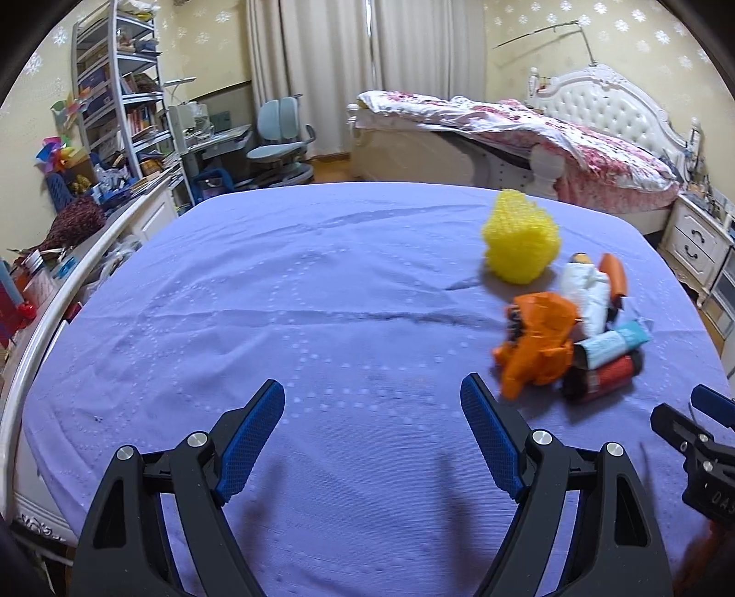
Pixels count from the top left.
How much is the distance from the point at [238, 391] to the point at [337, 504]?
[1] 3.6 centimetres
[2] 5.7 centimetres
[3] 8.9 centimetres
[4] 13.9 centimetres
3
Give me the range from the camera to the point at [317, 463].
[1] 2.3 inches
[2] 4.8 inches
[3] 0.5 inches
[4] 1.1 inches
2
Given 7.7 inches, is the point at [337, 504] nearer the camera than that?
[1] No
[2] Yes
2
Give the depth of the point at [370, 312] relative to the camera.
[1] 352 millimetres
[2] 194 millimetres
2
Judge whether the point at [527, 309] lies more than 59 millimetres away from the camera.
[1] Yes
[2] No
1
